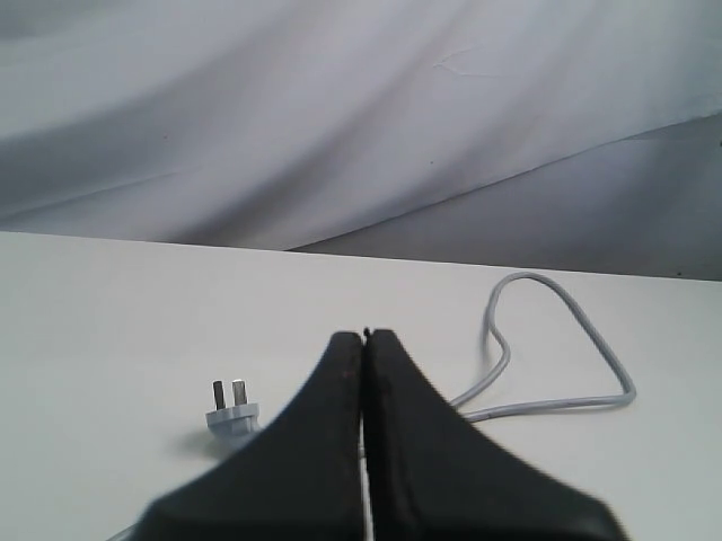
How far laterally do the gripper fingers have to travel to be aligned with the plug at (231, 416)?
Answer: 8.9 cm left.
Still short of the plug at (231, 416) after the jaws advance 31 cm straight ahead?
Answer: Nope.
gripper cam: up or down to line up with the plug at (231, 416)?
Answer: Down.
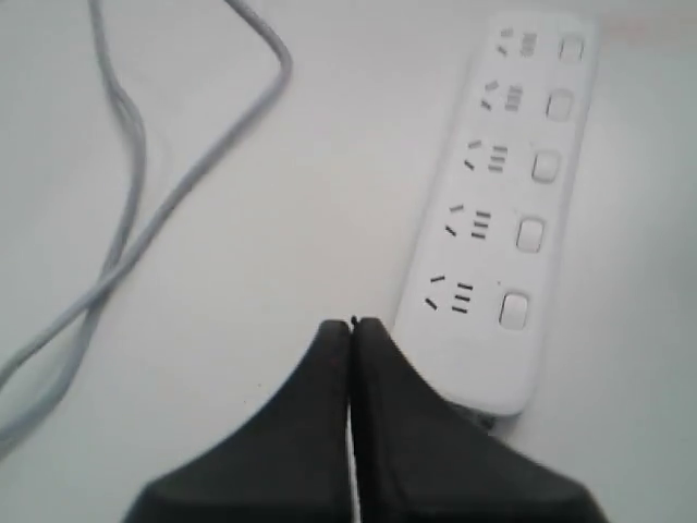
How far laterally do the gripper fingers have to travel to be aligned with the strip?
Answer: 8.7 cm right.
Still short of the end switch after the jaws advance 20 cm straight ahead?
Answer: Nope.
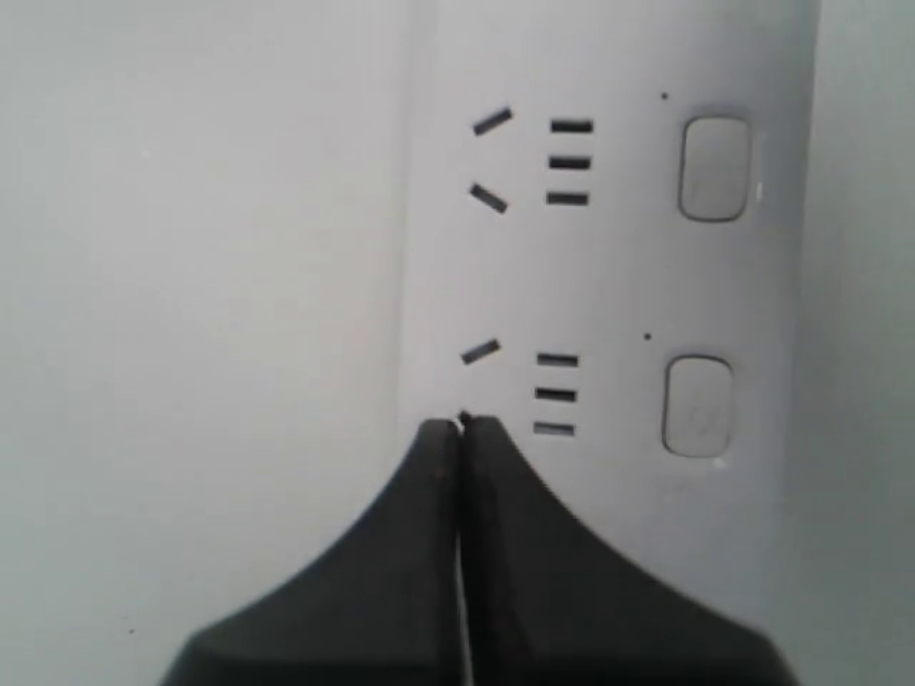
How far laterally do the gripper fingers have to travel to be aligned with the strip at (615, 273)?
Answer: 2.8 cm right.
